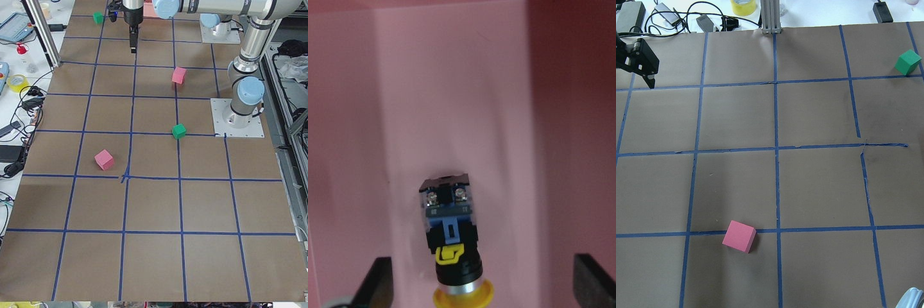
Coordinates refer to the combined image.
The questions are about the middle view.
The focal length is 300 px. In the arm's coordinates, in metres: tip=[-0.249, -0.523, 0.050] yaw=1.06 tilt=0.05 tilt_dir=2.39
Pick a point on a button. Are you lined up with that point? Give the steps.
Button: pixel (448, 244)
Where the gripper would land: (479, 253)
Offset right in the picture ≈ -0.017 m
Offset up in the picture ≈ 0.008 m
Picture right, in the arm's axes = (cos(yaw), sin(yaw)) = (cos(1.06), sin(1.06)) = (0.489, 0.872)
Picture up, in the arm's axes = (-sin(yaw), cos(yaw)) = (-0.872, 0.489)
Move = offset right * picture right + offset up * picture up = -0.017 * (0.489, 0.872) + 0.008 * (-0.872, 0.489) = (-0.015, -0.011) m
Goal = tip + move = (-0.249, -0.523) + (-0.015, -0.011) = (-0.264, -0.534) m
Distance to move = sqrt((-0.015)^2 + (-0.011)^2) = 0.019 m
Lined up (within 0.02 m)? 0.019 < 0.02, so yes
